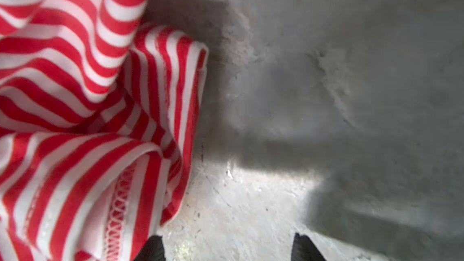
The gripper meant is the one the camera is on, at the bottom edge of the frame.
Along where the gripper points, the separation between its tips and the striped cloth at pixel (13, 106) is 28 millimetres.
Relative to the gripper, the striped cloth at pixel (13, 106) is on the left.
